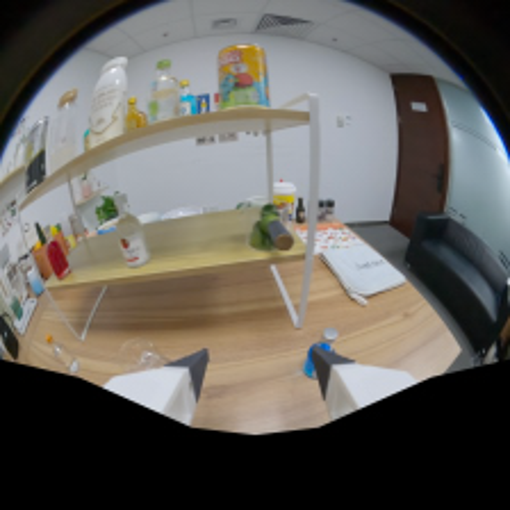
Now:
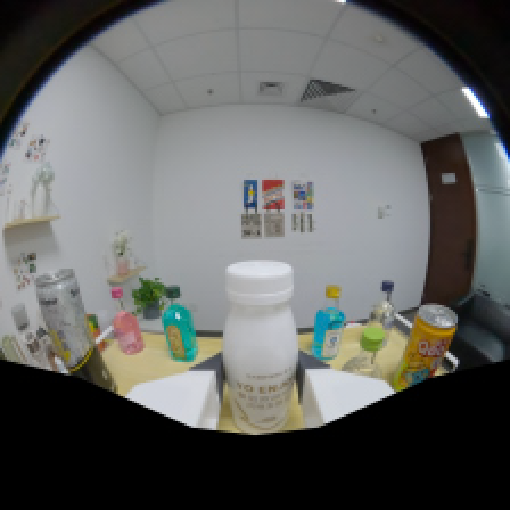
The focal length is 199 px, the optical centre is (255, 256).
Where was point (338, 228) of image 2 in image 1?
[294, 133]
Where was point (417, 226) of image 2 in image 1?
[383, 142]
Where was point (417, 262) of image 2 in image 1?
[384, 176]
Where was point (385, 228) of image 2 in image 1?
[346, 137]
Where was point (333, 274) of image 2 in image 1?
[291, 176]
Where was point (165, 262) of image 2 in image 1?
[126, 183]
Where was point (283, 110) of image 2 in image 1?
[238, 38]
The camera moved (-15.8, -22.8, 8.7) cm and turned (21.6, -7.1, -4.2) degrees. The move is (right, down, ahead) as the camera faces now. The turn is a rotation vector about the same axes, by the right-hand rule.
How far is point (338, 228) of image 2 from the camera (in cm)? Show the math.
Match in image 1: (294, 133)
Lens distortion: too large to triangulate
Depth by eye ≈ 194.0 cm
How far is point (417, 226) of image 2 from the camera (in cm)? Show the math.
Match in image 1: (383, 142)
Lens distortion: too large to triangulate
Depth by eye ≈ 198.1 cm
